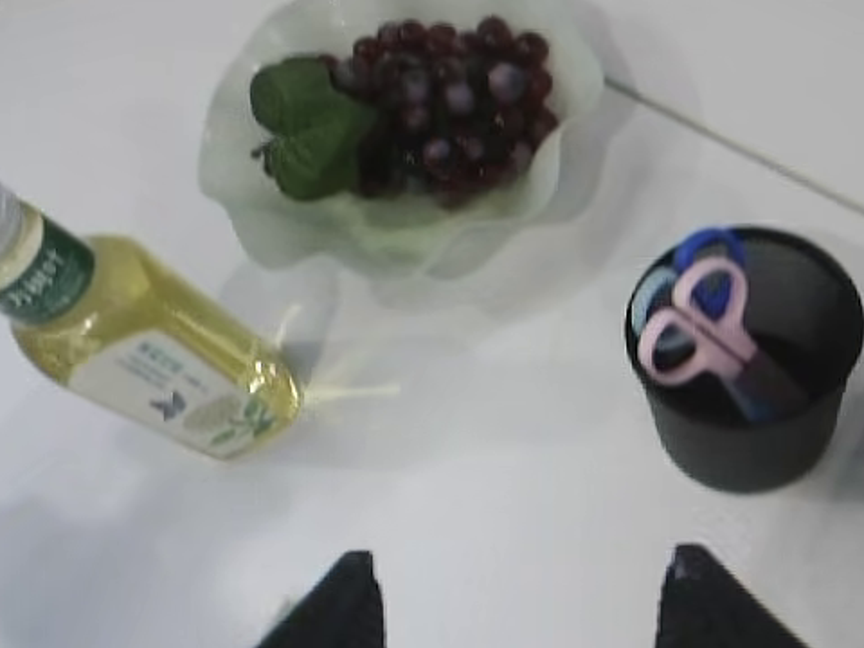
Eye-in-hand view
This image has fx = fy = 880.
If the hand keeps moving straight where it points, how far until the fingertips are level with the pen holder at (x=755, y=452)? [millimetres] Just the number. 188
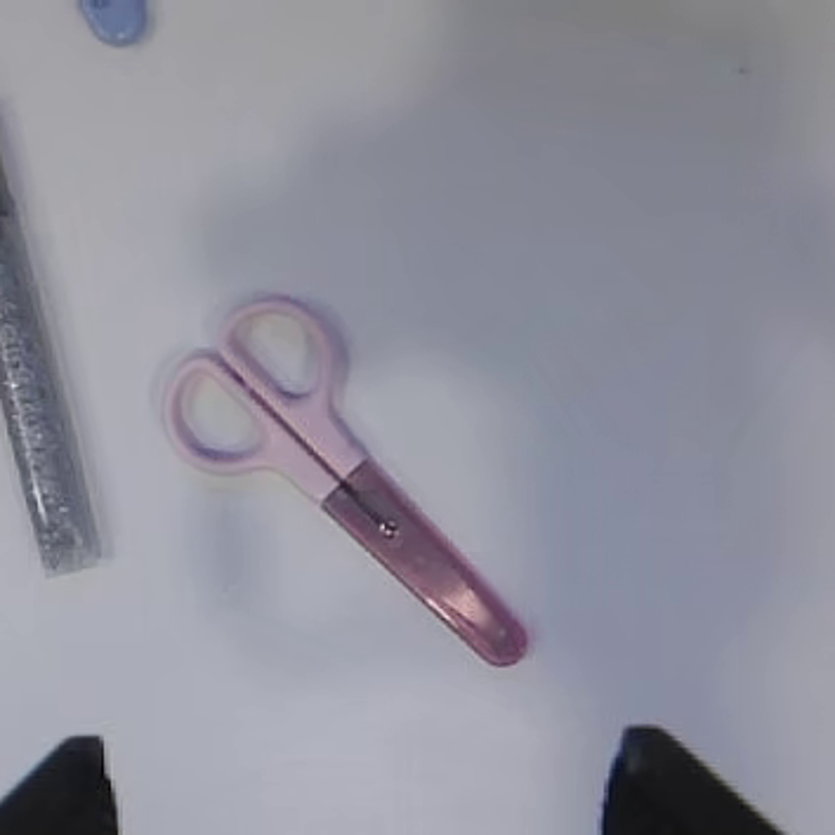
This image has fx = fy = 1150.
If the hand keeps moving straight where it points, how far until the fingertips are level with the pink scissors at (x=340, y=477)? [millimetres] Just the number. 193
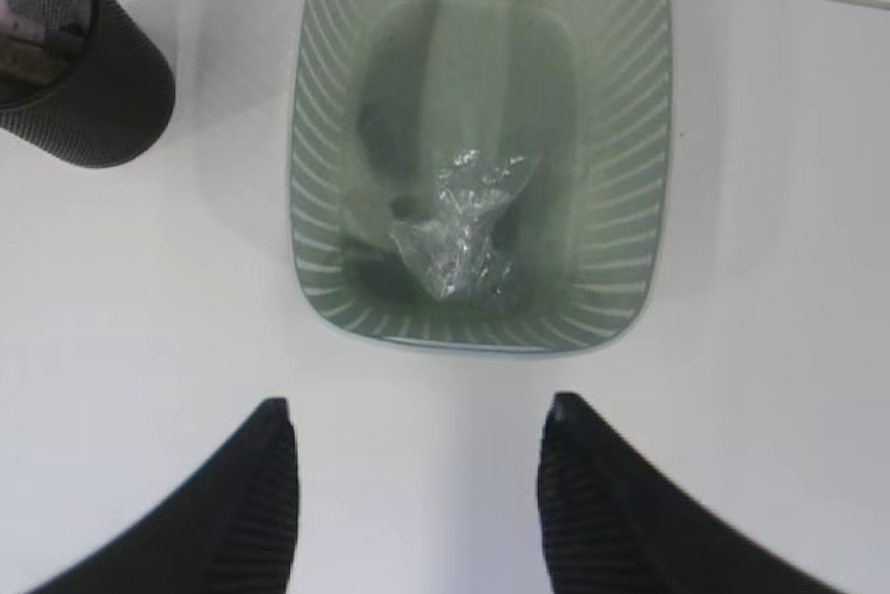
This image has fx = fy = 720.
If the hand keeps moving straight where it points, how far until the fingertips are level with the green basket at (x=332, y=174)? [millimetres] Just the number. 249
